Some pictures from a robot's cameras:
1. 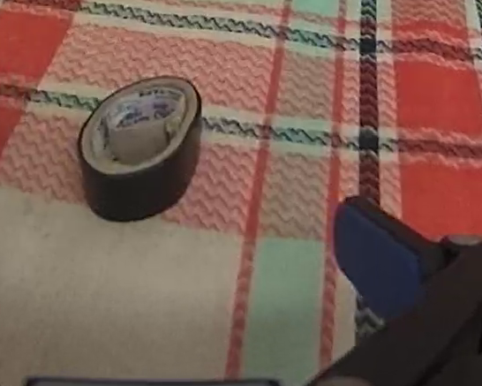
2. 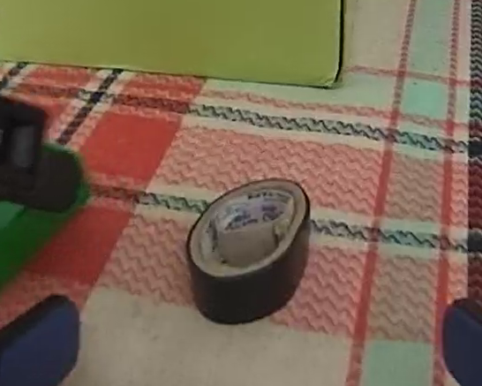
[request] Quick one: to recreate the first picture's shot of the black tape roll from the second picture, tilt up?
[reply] no
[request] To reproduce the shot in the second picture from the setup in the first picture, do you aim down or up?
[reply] up
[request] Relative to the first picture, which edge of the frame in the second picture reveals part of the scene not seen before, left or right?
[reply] left
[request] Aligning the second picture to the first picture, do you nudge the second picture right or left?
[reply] left
